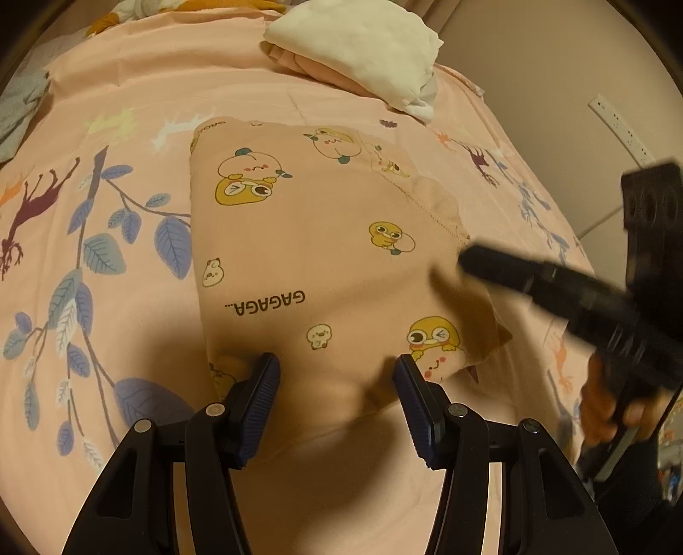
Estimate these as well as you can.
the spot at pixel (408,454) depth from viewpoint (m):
0.122
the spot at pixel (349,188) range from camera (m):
0.159
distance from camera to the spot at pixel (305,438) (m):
0.110
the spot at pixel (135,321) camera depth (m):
0.103
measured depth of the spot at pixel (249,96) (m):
0.229
